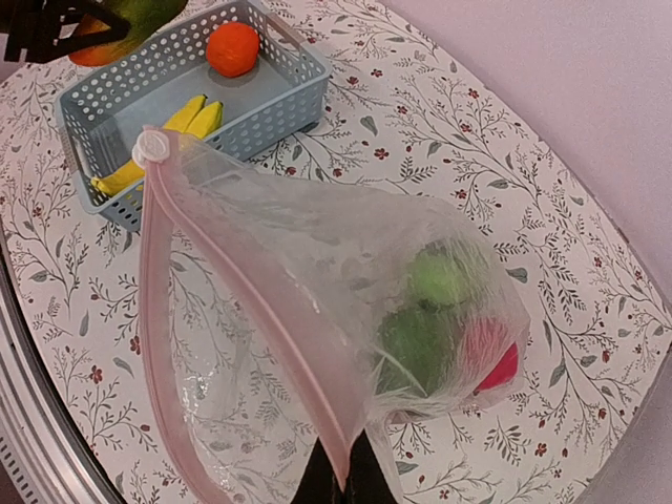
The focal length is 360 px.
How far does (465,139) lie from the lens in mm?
438

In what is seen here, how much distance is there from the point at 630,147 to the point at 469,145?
0.232 m

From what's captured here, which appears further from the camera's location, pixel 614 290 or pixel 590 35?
pixel 614 290

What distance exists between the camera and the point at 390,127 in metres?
0.432

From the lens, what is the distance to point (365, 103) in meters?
0.442

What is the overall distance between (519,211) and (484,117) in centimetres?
14.9

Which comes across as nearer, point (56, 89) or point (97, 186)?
point (97, 186)

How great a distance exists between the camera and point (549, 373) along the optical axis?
346 mm

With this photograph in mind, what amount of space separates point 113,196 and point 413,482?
15.77 inches

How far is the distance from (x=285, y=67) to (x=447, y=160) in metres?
0.240

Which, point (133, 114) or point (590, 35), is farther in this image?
point (133, 114)

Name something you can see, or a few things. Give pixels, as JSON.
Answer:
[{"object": "clear zip-top bag", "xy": [347, 273]}]

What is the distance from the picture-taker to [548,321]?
366 millimetres

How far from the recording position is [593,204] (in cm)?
42.7

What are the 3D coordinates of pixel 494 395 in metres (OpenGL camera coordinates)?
(0.166, -0.154, -0.333)

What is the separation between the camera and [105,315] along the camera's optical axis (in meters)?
0.329

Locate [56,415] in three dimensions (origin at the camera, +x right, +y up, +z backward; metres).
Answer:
(-0.316, -0.186, -0.285)

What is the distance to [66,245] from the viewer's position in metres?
0.349
